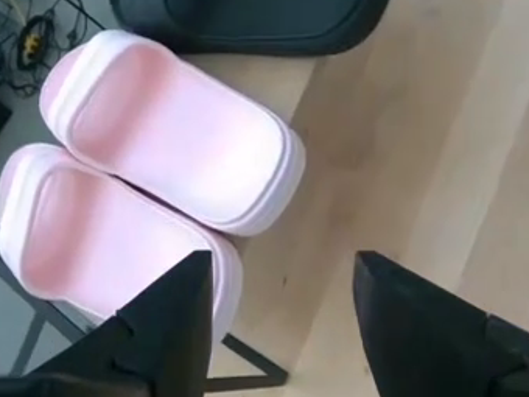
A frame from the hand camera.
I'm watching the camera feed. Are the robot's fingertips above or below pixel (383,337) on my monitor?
above
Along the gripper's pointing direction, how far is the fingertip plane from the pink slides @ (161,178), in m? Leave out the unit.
0.210
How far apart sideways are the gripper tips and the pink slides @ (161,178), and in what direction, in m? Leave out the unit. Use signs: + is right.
-0.063
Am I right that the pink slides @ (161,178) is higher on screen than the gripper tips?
yes
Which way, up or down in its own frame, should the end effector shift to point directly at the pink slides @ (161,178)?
down
